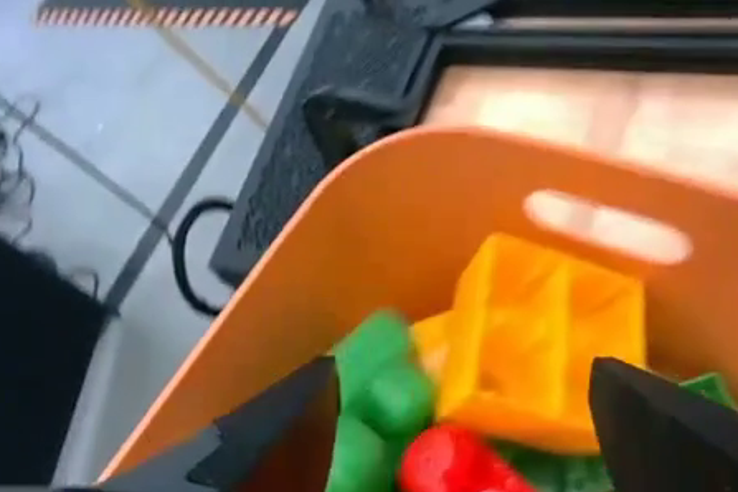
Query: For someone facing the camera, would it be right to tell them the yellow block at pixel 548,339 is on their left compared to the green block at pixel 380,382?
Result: yes
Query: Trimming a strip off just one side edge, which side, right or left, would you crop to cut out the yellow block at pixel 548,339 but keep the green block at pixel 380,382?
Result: right
